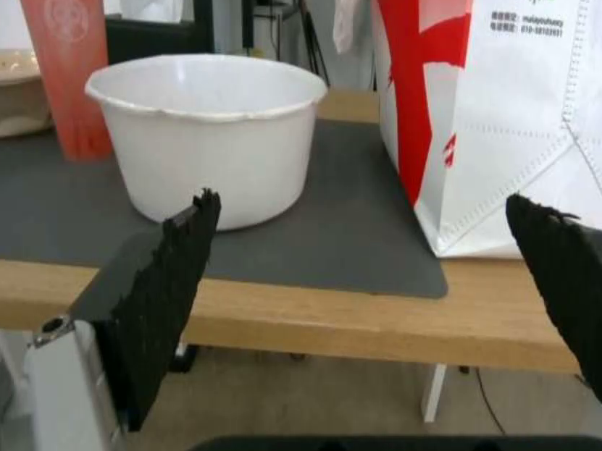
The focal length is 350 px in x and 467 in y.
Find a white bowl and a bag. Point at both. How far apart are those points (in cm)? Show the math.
White bowl: at (223, 123), depth ≈ 27.8 cm
Bag: at (529, 59), depth ≈ 27.1 cm
Difference in the image plane ≈ 24.2 cm
Depth difference = 27.8 − 27.1 = 0.7 cm
Straight-line distance = √(difference in the image plane² + depth difference²) = √(24.2² + 0.7²) = 24.2 cm
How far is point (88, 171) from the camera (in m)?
0.414
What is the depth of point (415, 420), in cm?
114.8
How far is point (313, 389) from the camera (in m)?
1.202
